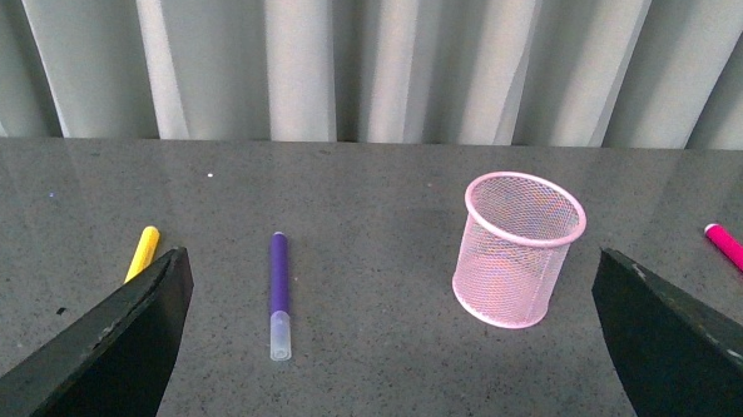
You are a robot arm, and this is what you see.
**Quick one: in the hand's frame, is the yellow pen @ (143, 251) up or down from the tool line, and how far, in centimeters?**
down 22.4

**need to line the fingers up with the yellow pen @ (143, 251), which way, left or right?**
left

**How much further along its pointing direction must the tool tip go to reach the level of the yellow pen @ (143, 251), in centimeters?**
27.4

